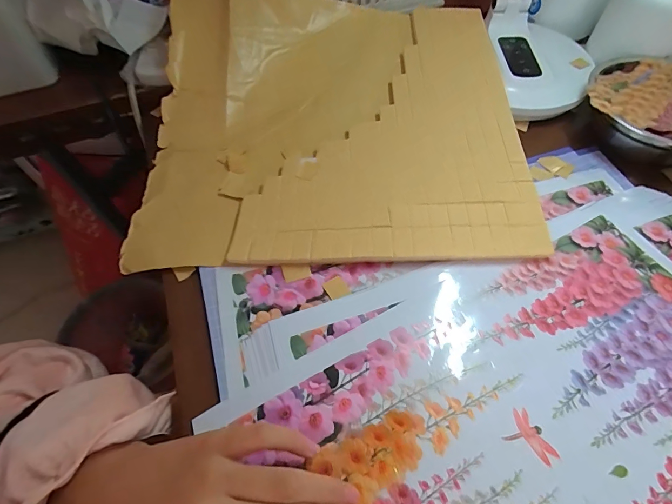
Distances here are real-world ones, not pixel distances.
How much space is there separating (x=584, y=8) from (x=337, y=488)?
0.54 metres

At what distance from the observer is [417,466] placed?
21.0 centimetres

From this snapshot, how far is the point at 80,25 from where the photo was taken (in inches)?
13.35

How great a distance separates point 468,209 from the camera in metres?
0.28

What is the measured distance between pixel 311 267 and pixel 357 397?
0.10 metres

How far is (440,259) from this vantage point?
10.74 inches

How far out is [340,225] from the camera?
286 millimetres

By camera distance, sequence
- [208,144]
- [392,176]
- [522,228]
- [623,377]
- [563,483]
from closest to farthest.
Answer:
1. [563,483]
2. [623,377]
3. [522,228]
4. [392,176]
5. [208,144]

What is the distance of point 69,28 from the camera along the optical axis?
1.144 feet

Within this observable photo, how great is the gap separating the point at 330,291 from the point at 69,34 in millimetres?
351

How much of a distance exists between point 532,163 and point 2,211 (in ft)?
3.86

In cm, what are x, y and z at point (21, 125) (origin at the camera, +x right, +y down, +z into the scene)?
(-29.3, -11.9, 36.1)

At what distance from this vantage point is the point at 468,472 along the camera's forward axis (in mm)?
207

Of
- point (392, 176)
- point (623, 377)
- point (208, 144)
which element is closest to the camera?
point (623, 377)

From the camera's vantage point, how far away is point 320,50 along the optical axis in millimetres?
365

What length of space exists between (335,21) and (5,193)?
0.95 metres

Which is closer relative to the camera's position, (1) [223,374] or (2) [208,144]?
(1) [223,374]

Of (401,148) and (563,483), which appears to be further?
(401,148)

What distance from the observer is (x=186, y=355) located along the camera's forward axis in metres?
0.26

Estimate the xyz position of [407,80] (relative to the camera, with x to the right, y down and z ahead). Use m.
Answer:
(0.072, -0.173, 0.365)

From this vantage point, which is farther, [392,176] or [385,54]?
[385,54]

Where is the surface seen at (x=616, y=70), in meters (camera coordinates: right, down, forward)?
(0.269, -0.174, 0.335)

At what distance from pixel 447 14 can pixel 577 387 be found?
15.14 inches
